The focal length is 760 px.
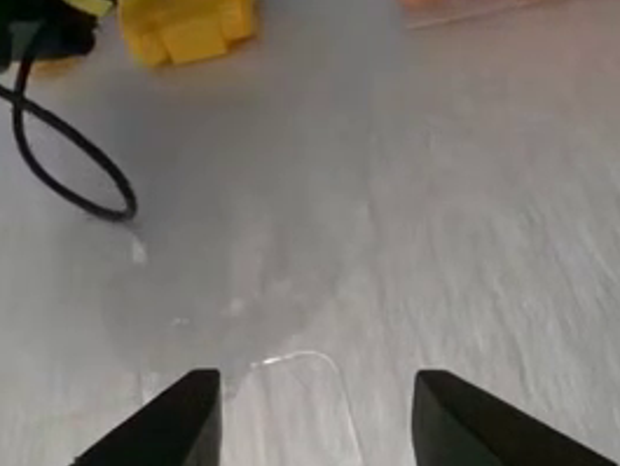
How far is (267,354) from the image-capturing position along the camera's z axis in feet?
1.164

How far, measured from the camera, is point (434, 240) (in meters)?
0.375

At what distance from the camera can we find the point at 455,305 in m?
0.350

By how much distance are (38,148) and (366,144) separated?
8.71 inches

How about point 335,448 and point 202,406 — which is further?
point 335,448

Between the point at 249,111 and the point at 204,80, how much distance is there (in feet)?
0.163

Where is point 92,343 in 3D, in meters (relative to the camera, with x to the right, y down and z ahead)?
(-0.113, 0.057, 0.381)

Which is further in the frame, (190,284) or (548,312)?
(190,284)

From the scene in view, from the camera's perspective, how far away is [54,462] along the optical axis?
34.1 centimetres

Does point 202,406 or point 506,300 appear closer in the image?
point 202,406

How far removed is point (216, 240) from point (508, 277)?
0.150m

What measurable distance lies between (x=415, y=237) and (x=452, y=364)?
7.2 cm

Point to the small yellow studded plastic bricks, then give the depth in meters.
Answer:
(186, 19), 0.489 meters

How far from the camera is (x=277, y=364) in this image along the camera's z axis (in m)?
0.351

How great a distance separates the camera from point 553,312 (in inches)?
13.30

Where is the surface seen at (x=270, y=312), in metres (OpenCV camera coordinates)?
(-0.020, 0.039, 0.370)

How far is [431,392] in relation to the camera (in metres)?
0.100

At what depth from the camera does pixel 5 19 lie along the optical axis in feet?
1.170
